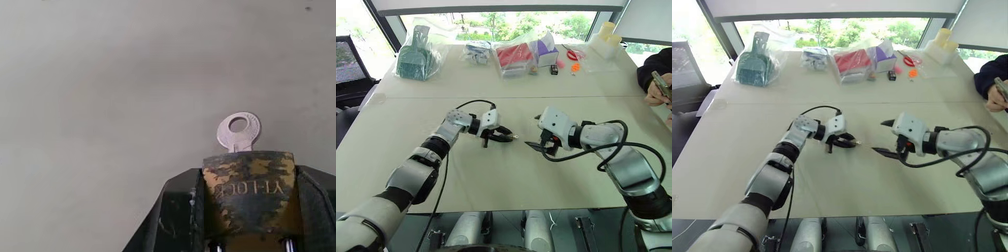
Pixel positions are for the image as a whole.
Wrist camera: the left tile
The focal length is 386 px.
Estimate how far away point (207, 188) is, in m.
0.09
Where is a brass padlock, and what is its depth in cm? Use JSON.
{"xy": [251, 191], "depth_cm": 8.7}
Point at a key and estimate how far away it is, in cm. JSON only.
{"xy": [237, 128], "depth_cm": 10.9}
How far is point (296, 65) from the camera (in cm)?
12.6
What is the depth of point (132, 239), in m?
0.07
